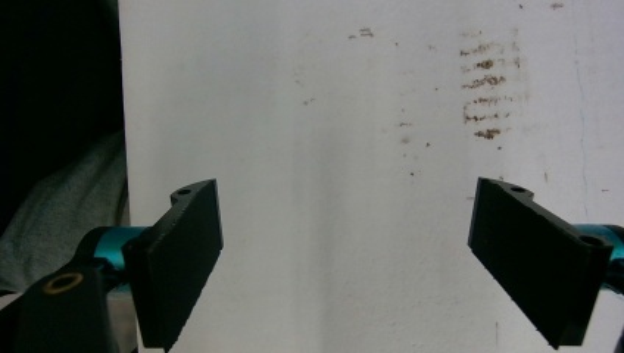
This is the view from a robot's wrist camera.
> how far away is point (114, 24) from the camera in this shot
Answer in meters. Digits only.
0.307
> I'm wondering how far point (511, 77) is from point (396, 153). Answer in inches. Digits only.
3.6
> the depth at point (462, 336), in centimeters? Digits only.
20.9
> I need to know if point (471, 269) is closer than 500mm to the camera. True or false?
true
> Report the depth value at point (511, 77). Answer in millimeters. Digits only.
208
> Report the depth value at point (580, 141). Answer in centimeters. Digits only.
20.8
